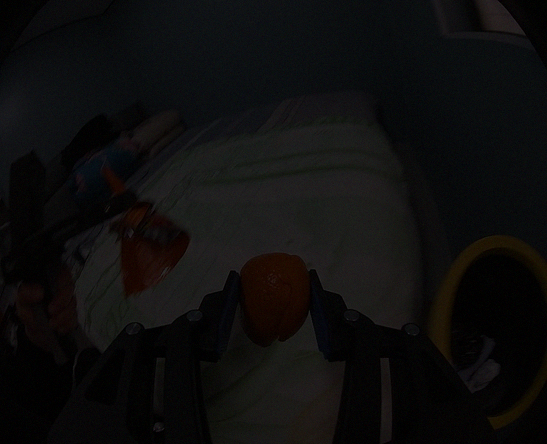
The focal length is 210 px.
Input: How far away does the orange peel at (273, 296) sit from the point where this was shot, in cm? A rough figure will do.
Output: 10 cm
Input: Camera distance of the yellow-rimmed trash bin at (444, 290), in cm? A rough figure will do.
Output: 18 cm
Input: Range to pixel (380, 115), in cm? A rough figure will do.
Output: 132 cm
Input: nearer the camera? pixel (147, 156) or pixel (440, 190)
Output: Pixel (440, 190)
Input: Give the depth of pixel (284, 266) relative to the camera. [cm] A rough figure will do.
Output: 11 cm
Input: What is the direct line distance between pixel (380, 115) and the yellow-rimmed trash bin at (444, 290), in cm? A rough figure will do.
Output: 160 cm
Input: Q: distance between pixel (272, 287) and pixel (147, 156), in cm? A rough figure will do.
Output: 189 cm
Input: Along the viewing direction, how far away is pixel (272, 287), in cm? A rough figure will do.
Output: 10 cm
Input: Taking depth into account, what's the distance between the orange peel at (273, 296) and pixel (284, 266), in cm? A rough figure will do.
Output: 2 cm
